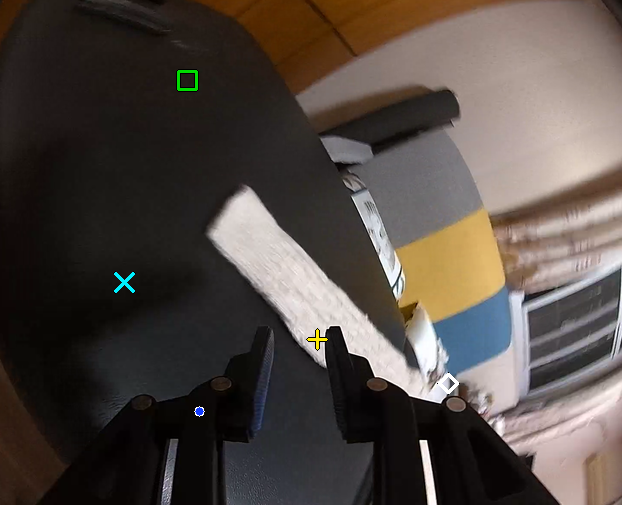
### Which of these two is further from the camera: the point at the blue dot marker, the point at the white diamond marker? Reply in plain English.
The point at the white diamond marker, I'd say.

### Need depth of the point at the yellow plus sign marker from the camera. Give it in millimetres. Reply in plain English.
Depth: 245 millimeters.

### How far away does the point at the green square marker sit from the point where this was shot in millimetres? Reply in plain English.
It's 230 millimeters away.

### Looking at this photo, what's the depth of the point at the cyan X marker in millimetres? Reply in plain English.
121 millimeters, roughly.

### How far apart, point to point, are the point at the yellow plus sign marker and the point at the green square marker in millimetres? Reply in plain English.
Roughly 314 millimeters.

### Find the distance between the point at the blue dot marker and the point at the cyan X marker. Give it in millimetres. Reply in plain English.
I get 100 millimeters.

